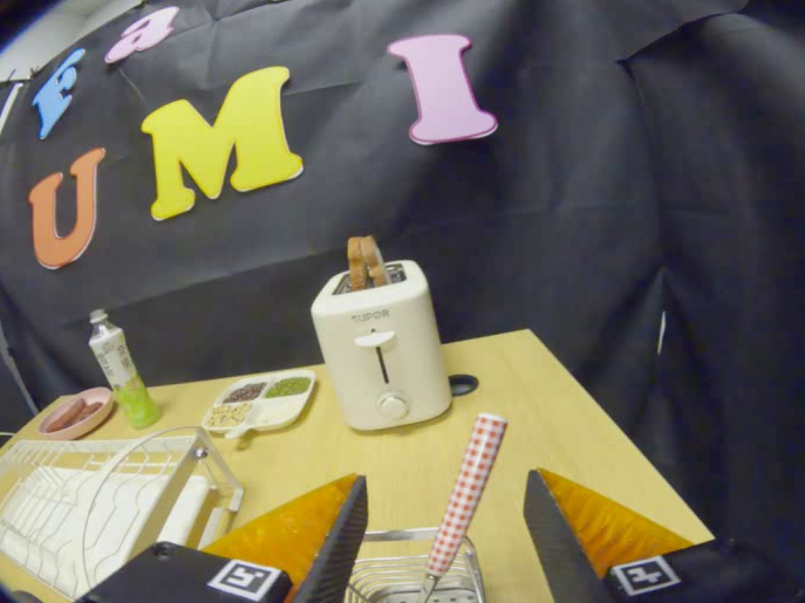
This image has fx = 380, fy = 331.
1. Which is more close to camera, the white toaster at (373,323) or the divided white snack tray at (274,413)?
The white toaster
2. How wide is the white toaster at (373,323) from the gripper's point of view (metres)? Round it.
Roughly 0.12 m
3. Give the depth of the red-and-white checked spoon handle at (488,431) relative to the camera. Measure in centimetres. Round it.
Roughly 13 cm
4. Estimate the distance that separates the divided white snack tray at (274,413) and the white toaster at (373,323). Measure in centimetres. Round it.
Roughly 23 cm
